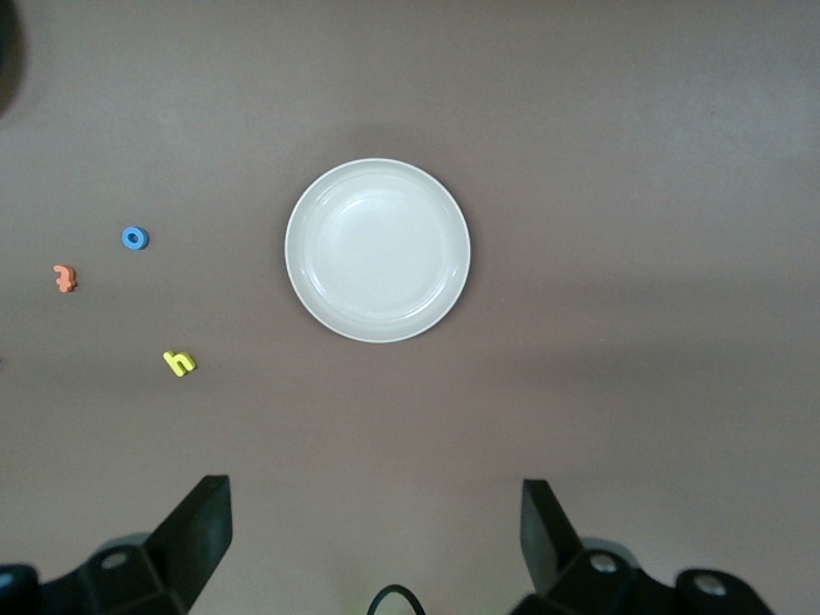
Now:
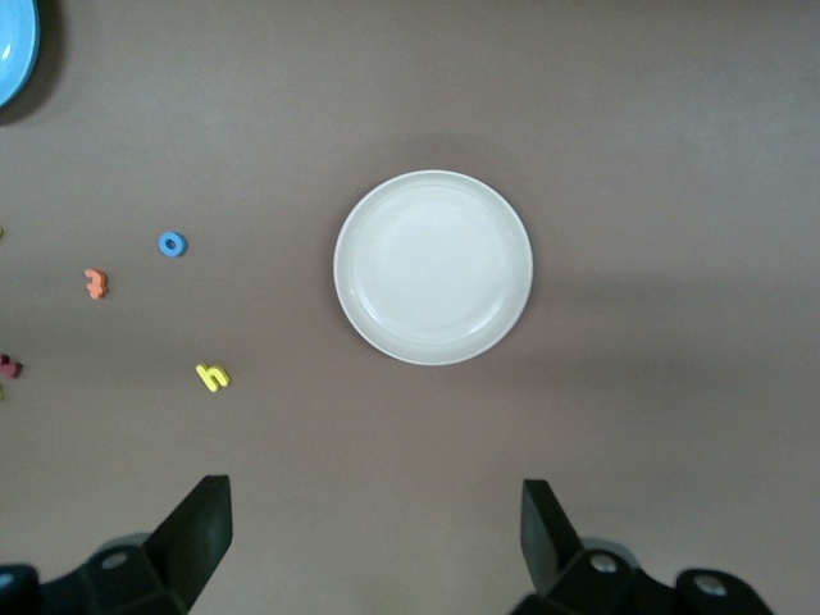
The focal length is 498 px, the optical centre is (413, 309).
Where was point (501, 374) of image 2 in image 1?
[450, 350]
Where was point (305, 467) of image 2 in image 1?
[271, 445]
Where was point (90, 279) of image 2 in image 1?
[59, 274]
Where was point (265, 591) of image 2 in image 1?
[240, 567]
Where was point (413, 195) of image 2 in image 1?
[356, 183]
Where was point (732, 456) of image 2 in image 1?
[673, 420]
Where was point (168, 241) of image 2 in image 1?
[130, 235]
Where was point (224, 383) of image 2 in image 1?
[190, 368]
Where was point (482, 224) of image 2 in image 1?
[423, 208]
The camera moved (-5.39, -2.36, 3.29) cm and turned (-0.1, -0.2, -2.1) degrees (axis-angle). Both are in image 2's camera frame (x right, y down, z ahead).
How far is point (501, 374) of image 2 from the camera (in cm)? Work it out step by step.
In image 1: (450, 350)
Lens distortion: small
Without the rotation = (450, 350) rotated by (0.1, 0.2, 2.1) degrees = (450, 350)
Disparity in x = 450 - 501 = -51 px
Pixels from centre = 450 - 413 = 37 px
Depth = (focal length * move right - pixels from centre * move ahead) / disparity = (498 * (-5.39) - 37 * 3.29) / (-51) = (-2684.22 - 121.73) / (-51) = -2805.95 / (-51) = 55.0 cm
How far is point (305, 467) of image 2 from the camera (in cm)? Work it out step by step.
In image 1: (271, 445)
Lens distortion: small
Without the rotation = (271, 445) rotated by (0.1, 0.2, 2.1) degrees = (268, 439)
Disparity in x = 268 - 305 = -37 px
Pixels from centre = 268 - 413 = -145 px
Depth = (focal length * move right - pixels from centre * move ahead) / disparity = (498 * (-5.39) - (-145) * 3.29) / (-37) = (-2684.22 - (-477.05)) / (-37) = -2207.17 / (-37) = 59.7 cm
